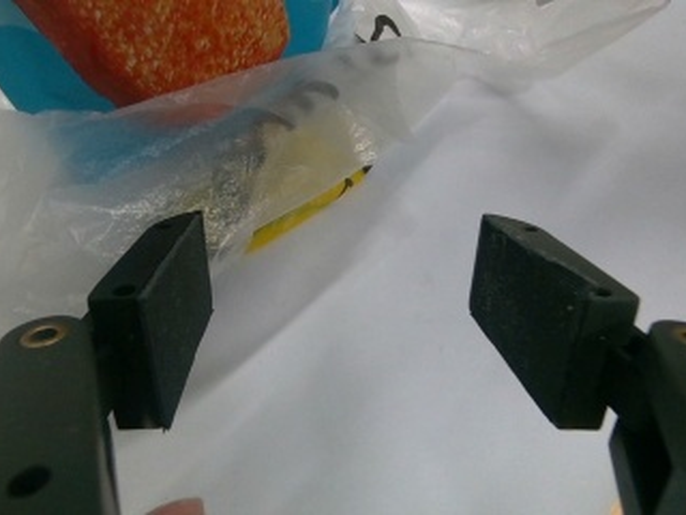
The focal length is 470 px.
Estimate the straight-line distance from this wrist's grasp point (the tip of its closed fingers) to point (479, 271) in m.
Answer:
0.030

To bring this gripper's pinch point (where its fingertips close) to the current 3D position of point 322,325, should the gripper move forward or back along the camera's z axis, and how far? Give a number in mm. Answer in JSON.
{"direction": "forward", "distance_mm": 64}

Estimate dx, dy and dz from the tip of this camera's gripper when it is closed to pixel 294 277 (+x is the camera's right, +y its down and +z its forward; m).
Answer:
(-0.022, 0.006, 0.074)

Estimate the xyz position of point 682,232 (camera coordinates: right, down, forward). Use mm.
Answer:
(166, -12, 238)

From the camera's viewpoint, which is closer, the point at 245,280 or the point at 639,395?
the point at 639,395

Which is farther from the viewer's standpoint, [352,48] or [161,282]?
[352,48]

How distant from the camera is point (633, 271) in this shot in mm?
218

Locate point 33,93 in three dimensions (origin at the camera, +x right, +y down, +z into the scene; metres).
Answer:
(-0.097, -0.051, 0.138)

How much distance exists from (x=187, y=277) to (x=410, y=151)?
170mm

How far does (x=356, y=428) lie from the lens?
157mm

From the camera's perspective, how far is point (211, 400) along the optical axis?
0.153 meters

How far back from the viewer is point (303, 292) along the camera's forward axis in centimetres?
18.3

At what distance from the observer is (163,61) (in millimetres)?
143

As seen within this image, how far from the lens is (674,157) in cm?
27.2

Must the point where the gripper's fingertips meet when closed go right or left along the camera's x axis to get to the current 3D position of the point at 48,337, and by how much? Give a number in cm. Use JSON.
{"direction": "left", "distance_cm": 4.8}

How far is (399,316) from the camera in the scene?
7.24 inches

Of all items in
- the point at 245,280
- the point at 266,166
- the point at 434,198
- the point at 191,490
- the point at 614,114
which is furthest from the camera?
the point at 614,114

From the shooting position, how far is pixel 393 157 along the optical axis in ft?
0.771

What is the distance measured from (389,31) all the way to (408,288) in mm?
122

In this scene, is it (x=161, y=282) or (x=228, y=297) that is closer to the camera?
(x=161, y=282)

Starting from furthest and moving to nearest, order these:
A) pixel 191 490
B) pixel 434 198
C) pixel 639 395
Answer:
pixel 434 198
pixel 191 490
pixel 639 395

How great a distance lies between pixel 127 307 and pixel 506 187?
0.206 meters

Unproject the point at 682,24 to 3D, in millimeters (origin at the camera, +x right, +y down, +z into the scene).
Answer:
(256, -176, 369)

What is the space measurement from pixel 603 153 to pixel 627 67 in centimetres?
10.0

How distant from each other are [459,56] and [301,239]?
176mm

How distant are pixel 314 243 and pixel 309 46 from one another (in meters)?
0.081

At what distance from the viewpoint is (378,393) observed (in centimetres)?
16.5
